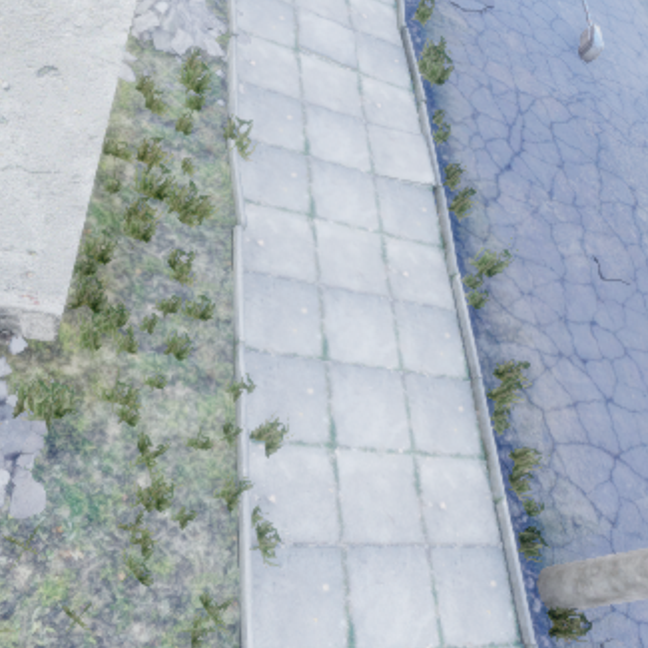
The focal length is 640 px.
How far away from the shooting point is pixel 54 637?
4.71 m

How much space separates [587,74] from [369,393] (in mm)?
9901

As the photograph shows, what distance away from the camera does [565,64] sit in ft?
43.5

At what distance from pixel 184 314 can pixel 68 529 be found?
239cm

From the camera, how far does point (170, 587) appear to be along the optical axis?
5252 millimetres

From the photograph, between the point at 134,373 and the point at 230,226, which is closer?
the point at 134,373

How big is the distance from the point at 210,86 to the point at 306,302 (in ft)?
10.5

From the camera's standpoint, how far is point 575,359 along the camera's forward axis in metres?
9.05

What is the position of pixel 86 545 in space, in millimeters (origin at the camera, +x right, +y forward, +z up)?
(-1959, 5121, -1834)

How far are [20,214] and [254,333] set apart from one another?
9.82 feet

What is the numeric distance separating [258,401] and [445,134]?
560 centimetres

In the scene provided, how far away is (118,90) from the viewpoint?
761cm

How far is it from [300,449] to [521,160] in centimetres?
691

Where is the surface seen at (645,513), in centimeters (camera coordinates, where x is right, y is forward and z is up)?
(415, 824, -248)

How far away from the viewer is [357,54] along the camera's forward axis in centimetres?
1015

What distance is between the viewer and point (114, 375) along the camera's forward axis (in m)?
5.92

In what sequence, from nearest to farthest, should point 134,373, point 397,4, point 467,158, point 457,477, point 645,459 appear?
1. point 134,373
2. point 457,477
3. point 645,459
4. point 467,158
5. point 397,4

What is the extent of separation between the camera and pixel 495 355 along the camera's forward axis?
837 cm

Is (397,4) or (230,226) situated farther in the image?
(397,4)

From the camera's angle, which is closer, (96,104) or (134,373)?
(96,104)

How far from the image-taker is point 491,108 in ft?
36.7

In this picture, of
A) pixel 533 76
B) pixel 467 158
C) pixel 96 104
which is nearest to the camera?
pixel 96 104

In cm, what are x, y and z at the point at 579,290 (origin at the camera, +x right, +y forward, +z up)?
(389, 988, 49)
